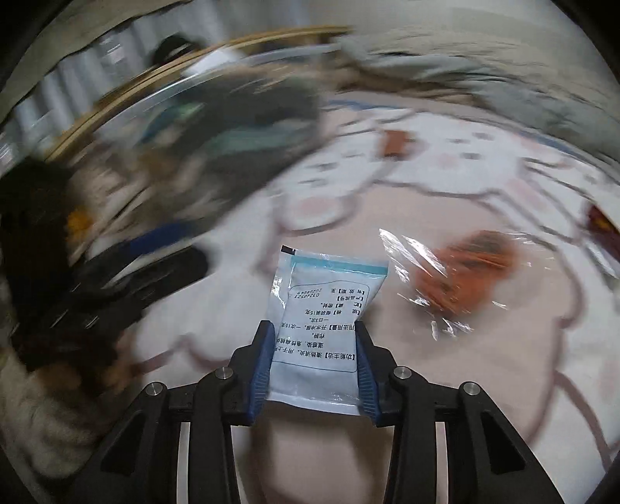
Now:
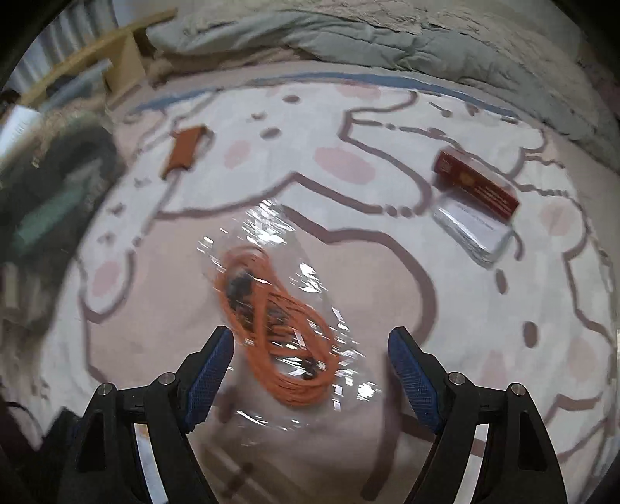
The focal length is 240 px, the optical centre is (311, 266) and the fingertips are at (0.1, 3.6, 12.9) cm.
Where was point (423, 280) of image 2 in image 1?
[579, 286]
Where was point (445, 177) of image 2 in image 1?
[591, 221]
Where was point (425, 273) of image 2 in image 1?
[581, 282]
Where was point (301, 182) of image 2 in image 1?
[500, 196]
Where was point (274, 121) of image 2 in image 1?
[472, 148]
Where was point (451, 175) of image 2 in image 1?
[595, 220]
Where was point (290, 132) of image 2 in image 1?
[486, 160]
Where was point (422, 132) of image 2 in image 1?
[574, 188]
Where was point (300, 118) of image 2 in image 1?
[492, 152]
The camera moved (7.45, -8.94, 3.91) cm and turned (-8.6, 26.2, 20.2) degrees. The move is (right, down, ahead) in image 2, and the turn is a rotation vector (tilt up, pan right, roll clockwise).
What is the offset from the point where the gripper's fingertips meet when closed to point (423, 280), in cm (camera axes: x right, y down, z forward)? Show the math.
Match in image 1: (579, 286)
Lens distortion: too large to triangulate
Estimated depth ≈ 15.9 cm
Right of the camera ≈ 8.0 cm
Down from the camera ≈ 1.0 cm
From the fingertips = (right, down, depth) - fingertips = (8.0, 1.0, 15.9) - (0.1, 3.6, 12.9) = (7.9, -2.6, 3.0) cm
If I closed now, would that point be between the fingertips? no
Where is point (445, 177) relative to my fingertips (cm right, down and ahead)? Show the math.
Match in image 1: (591, 221)
Lens distortion: too large to triangulate
Estimated depth ≈ 18.1 cm
Right of the camera ≈ 12.1 cm
Down from the camera ≈ -8.1 cm
From the fingertips = (right, down, depth) - fingertips = (12.1, -8.1, 18.1) - (0.1, 3.6, 12.9) = (12.0, -11.7, 5.2) cm
If I closed now, would that point be between the fingertips? no
